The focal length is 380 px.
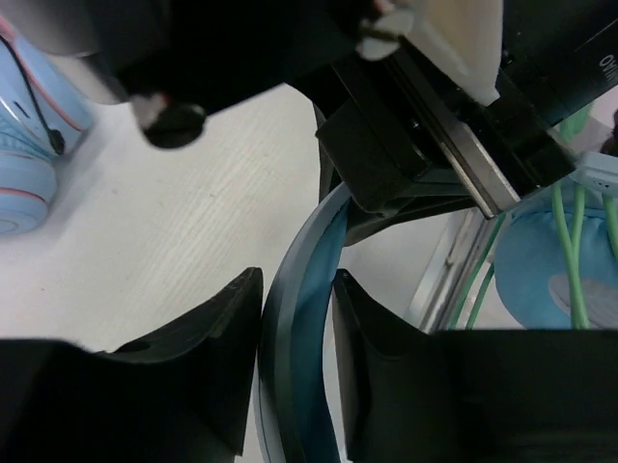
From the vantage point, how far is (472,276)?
34.2 centimetres

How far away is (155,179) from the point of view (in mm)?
311

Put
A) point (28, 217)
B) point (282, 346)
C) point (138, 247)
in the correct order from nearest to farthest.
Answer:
point (282, 346)
point (28, 217)
point (138, 247)

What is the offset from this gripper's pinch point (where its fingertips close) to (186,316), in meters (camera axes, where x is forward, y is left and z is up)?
(-0.053, 0.026, -0.004)

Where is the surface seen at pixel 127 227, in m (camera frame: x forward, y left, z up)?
(0.301, 0.148, 0.007)

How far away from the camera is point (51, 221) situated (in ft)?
0.96

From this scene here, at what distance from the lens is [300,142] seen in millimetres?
338

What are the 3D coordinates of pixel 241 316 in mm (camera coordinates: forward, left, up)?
(112, 21, -24)

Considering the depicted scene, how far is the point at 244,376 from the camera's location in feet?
0.39

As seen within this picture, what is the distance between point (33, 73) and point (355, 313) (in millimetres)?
266

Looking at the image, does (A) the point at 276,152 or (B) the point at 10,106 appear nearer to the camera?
(B) the point at 10,106

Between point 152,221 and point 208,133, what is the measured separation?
8.9 cm

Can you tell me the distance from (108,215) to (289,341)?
24.7cm

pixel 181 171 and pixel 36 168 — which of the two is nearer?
pixel 36 168

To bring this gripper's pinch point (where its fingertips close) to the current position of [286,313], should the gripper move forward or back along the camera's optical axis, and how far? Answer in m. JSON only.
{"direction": "back", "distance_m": 0.033}

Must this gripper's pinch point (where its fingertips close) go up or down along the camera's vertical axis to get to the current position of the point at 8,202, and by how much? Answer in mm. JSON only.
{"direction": "up", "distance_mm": 38}

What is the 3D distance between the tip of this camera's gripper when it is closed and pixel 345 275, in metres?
0.02

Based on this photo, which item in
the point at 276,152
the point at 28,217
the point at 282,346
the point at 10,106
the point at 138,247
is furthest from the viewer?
the point at 276,152

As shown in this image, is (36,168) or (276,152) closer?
(36,168)

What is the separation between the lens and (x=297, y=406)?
11.3 cm

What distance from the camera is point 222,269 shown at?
31.0cm

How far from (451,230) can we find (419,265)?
48 millimetres

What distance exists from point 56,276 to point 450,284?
328 mm

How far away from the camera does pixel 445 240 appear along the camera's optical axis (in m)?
0.35

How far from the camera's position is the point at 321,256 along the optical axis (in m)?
0.13

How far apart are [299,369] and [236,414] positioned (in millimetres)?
23

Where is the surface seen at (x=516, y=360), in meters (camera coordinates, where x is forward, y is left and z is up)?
(0.032, -0.018, -0.011)
